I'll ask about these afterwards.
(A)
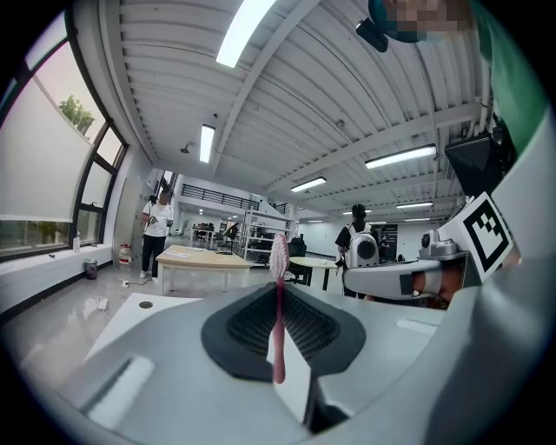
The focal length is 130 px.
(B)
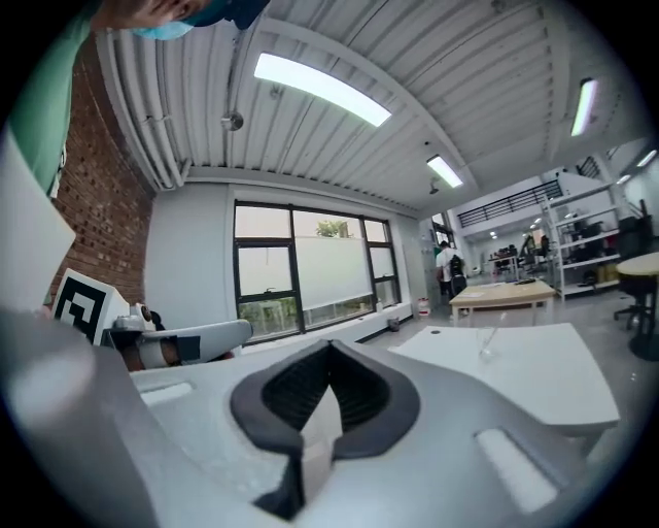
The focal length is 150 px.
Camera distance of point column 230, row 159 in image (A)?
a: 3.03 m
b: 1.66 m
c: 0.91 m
a

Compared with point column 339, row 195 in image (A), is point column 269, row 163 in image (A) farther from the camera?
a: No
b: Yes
a

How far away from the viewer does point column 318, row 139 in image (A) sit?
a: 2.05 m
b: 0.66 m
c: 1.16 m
a

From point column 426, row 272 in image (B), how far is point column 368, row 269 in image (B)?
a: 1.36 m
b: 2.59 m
a

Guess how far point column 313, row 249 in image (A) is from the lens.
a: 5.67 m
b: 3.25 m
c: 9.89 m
a

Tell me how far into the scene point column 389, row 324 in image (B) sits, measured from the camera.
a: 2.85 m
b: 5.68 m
a

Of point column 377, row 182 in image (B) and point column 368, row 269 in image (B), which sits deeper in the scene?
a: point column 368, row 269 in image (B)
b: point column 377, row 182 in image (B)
a

